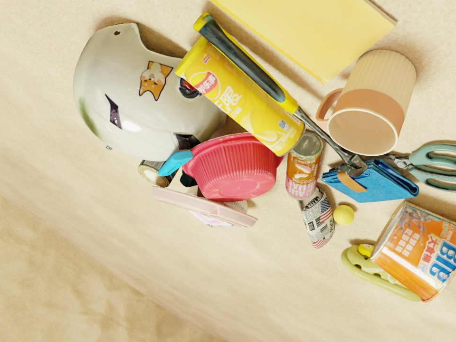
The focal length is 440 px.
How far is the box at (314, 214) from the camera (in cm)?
88.2
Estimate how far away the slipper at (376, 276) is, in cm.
93.2
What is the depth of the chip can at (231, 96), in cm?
67.3
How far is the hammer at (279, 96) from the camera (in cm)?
62.2
